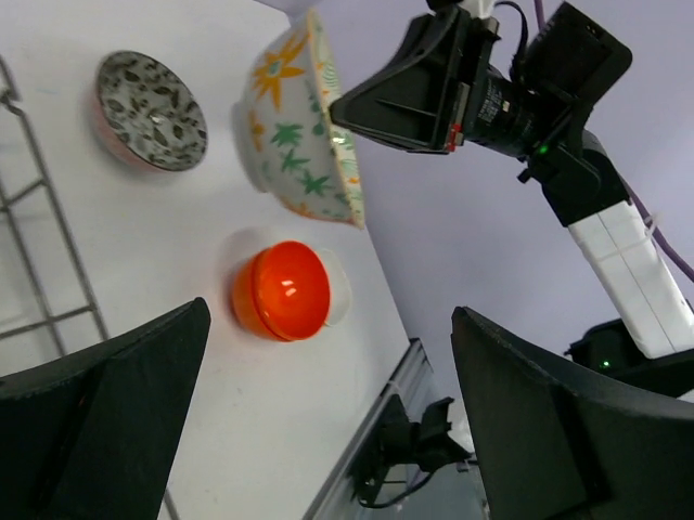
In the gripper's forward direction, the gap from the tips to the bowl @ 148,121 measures 12.3 in.
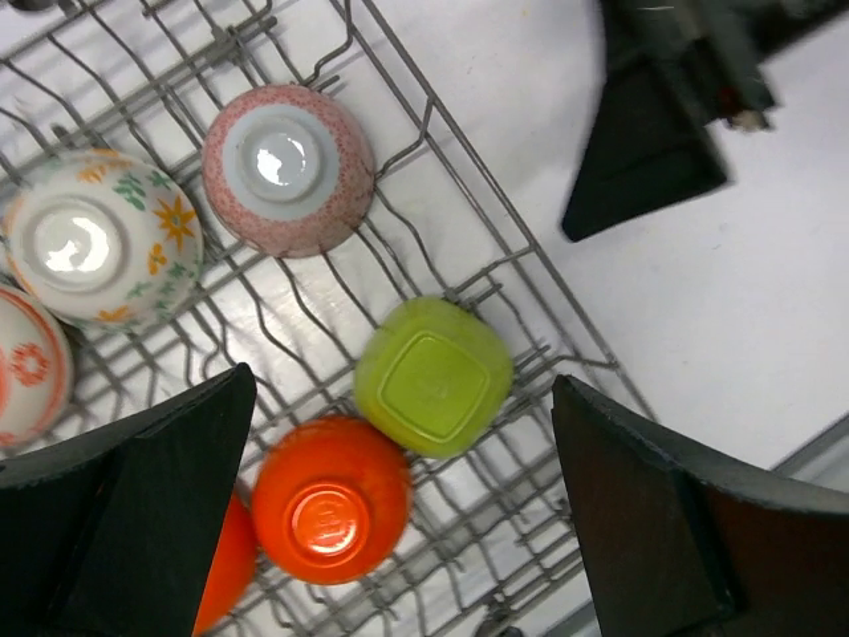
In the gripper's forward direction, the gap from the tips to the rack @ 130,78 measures 10.9 in.
